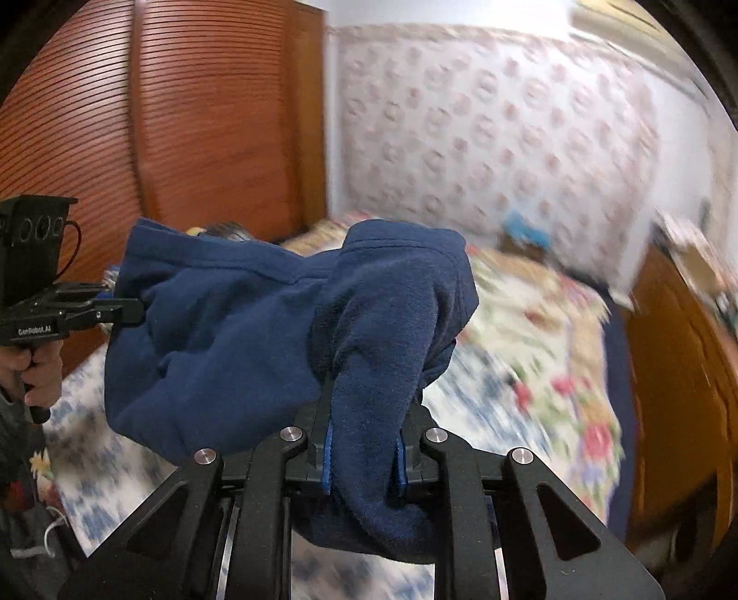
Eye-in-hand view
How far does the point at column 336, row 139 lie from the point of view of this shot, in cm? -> Roughly 201.6 centimeters.
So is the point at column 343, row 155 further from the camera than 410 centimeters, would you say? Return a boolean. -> False
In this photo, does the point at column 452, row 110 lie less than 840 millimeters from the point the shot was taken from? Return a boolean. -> False
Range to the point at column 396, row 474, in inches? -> 2.7 inches or so.
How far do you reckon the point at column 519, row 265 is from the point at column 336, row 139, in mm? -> About 1733 millimeters apart.
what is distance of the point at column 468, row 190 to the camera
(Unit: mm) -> Looks like 1731 millimeters.
